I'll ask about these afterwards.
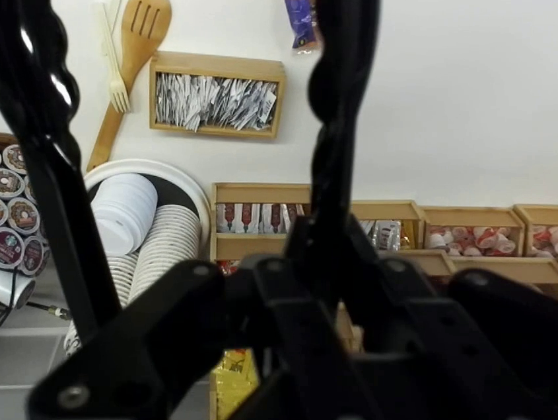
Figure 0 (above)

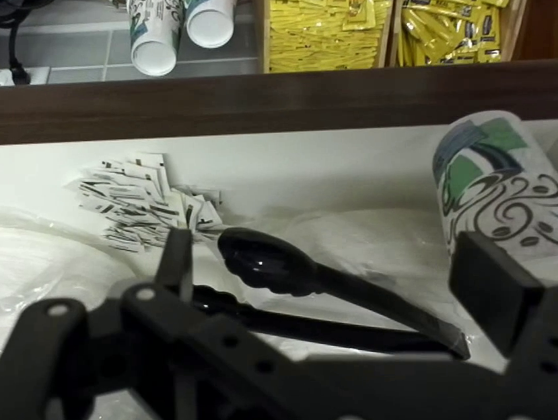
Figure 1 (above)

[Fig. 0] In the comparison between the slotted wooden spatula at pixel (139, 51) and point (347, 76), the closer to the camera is point (347, 76).
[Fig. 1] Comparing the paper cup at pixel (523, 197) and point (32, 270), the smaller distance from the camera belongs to the paper cup at pixel (523, 197).
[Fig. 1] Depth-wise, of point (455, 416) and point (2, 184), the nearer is point (455, 416).
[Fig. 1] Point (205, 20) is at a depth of 598 millimetres.
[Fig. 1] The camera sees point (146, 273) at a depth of 456 millimetres.
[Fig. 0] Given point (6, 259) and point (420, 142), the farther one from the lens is point (420, 142).
